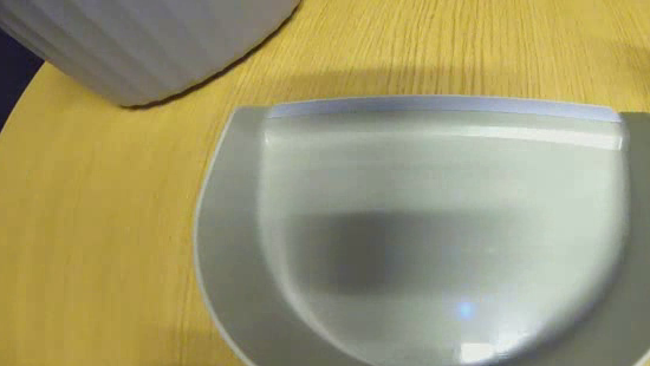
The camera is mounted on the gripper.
Measured from the camera, the dustpan at (442, 255) is 142 mm away.
The actual distance between the dustpan at (442, 255) and point (597, 275) is close to 66 mm.
Point (609, 318) is at a depth of 102 mm.
